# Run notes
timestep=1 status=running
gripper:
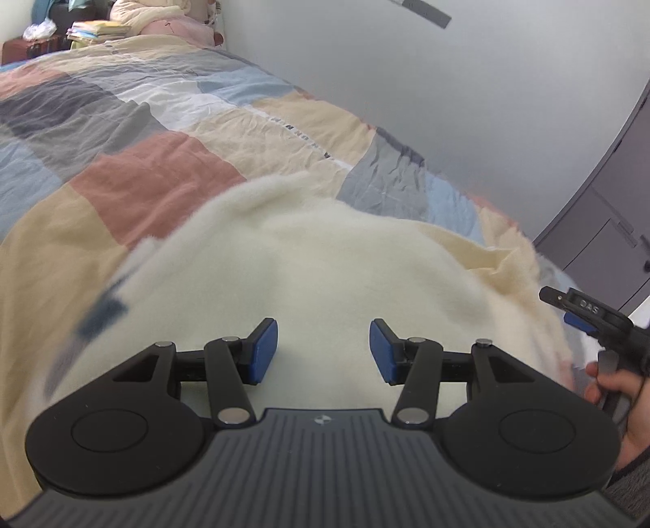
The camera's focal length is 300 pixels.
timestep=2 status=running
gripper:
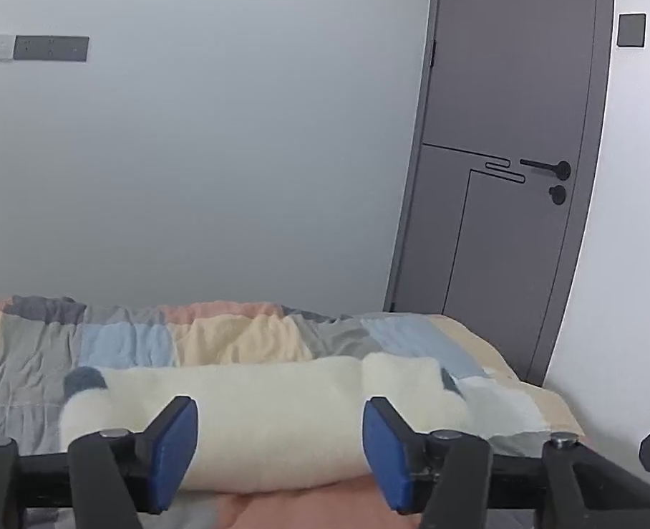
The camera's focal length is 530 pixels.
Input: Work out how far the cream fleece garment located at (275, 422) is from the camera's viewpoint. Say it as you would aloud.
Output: twenty-two inches
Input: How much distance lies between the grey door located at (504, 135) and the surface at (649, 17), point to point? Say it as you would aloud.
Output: twenty-six inches
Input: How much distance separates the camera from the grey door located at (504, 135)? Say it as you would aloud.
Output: sixty inches
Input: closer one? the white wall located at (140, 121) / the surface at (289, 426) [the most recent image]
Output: the surface at (289, 426)
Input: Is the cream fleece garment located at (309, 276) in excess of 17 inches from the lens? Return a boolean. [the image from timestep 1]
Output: false
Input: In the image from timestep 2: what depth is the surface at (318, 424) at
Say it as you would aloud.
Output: twenty-two inches
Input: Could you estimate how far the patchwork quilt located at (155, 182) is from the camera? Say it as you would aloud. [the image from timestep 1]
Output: ten inches
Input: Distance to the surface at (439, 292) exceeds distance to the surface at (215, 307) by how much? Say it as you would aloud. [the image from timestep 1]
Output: four inches
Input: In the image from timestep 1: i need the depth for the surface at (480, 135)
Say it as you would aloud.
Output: fifty-nine inches
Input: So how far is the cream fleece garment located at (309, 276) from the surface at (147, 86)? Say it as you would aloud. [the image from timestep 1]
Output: eighteen inches
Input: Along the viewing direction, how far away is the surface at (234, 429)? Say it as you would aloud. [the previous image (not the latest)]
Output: two inches
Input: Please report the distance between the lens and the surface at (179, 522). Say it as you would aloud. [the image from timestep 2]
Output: eighteen inches
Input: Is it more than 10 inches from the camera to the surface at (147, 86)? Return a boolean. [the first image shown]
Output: true
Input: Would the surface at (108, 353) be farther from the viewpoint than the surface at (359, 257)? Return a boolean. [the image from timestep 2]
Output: false
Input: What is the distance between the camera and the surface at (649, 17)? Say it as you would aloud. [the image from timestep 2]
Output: thirty-six inches
